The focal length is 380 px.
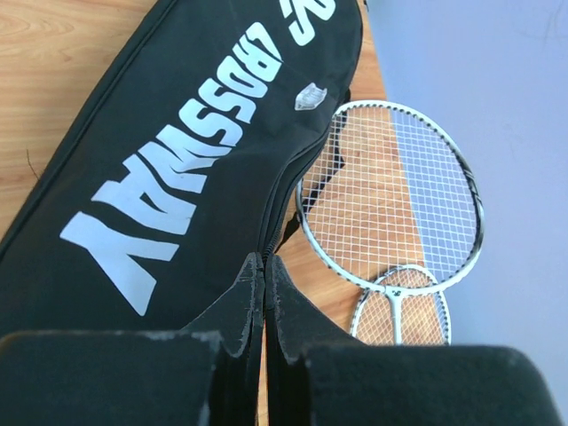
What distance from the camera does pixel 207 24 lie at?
0.360 meters

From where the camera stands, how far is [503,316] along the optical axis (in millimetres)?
586

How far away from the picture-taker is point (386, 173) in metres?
0.562

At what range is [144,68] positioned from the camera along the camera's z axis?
31.6 cm

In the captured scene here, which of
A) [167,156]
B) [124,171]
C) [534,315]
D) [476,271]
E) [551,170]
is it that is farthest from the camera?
[476,271]

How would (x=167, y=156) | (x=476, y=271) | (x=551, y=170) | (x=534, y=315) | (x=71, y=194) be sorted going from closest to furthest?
1. (x=71, y=194)
2. (x=167, y=156)
3. (x=551, y=170)
4. (x=534, y=315)
5. (x=476, y=271)

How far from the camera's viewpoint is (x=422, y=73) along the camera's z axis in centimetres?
61.4

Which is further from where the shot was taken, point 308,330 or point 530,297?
point 530,297

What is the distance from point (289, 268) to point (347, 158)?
0.181 m

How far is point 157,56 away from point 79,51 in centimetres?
6.2

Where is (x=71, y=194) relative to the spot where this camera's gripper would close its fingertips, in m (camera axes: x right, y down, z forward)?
(-0.143, -0.032, 0.115)

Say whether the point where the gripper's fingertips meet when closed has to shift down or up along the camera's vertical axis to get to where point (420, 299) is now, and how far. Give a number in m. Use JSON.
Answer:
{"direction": "down", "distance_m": 0.107}

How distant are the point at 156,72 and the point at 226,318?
29.3cm

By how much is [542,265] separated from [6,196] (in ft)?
2.046

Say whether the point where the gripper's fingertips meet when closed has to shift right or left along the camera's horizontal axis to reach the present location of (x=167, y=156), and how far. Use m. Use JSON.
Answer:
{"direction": "left", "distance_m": 0.087}

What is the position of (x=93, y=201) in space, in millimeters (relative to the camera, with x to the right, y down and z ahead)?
(-138, -9, 270)

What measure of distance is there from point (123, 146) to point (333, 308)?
11.40 inches

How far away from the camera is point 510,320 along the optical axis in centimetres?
58.0

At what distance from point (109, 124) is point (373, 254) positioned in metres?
0.358

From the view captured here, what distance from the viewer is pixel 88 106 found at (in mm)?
286

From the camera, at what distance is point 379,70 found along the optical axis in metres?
0.601

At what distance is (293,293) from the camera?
4.04 inches

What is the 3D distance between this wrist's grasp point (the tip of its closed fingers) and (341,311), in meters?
0.332

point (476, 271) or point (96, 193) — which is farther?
point (476, 271)

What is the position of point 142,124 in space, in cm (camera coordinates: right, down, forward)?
(-11.4, -7.1, 30.4)

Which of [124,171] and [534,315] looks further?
[534,315]

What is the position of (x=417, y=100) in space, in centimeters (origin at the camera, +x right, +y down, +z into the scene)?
(21.4, -18.1, 62.7)
